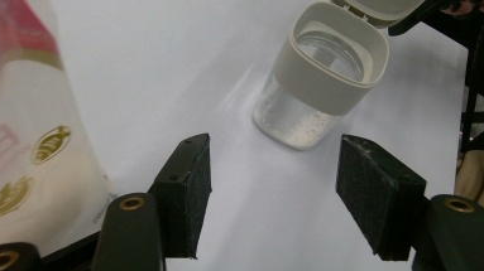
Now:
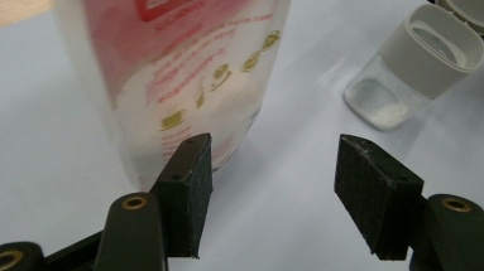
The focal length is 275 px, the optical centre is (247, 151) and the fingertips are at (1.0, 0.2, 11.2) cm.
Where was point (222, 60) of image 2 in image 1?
out of view
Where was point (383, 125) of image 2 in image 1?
[302, 145]
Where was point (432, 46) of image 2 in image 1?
[336, 48]
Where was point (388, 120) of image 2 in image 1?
[305, 140]
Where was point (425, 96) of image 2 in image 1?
[333, 116]
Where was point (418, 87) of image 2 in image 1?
[324, 108]
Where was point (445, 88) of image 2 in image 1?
[353, 104]
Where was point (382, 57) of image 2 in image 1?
[276, 78]
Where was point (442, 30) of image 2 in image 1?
[342, 29]
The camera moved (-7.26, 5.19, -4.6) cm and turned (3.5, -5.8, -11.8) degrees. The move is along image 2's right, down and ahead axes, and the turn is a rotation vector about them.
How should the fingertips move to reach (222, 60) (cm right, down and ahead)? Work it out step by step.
Match in image 1: out of view, so can't triangulate
Estimated depth ≈ 13.3 cm
Right of the camera = (x − centre x) × depth ÷ focal length = (222 − 247) × 13.3 ÷ 275 = -1.2 cm
Down from the camera = (y − centre y) × depth ÷ focal length = (60 − 151) × 13.3 ÷ 275 = -4.4 cm
From the fingertips = (right, down, depth) − fingertips = (-1.2, -4.4, 13.3) − (1.0, 0.2, 11.2) = (-2.2, -4.6, 2.1) cm
Between the fingers? no
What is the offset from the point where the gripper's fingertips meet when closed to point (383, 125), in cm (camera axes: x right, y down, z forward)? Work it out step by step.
Match in image 1: (302, 145)
Lens distortion: small
Corrected for the turn = (302, 145) rotated by (-3.5, 5.8, 11.8) degrees = (330, 176)
Disparity in x = 330 − 383 = -53 px
Pixels from centre = 330 − 247 = 83 px
Depth = (focal length × move right − pixels from centre × move ahead) ÷ disparity = (275 × (-7.26) − 83 × (-4.6)) ÷ (-53) = (-1996.5 − (-381.8)) ÷ (-53) = -1614.7 ÷ (-53) = 30.5 cm
Right of the camera = (x − centre x) × depth ÷ focal length = (383 − 247) × 30.5 ÷ 275 = 15.1 cm
Down from the camera = (y − centre y) × depth ÷ focal length = (125 − 151) × 30.5 ÷ 275 = -2.9 cm
From the fingertips = (right, down, depth) − fingertips = (15.1, -2.9, 30.5) − (1.0, 0.2, 11.2) = (14.1, -3.1, 19.3) cm
Between the fingers? no
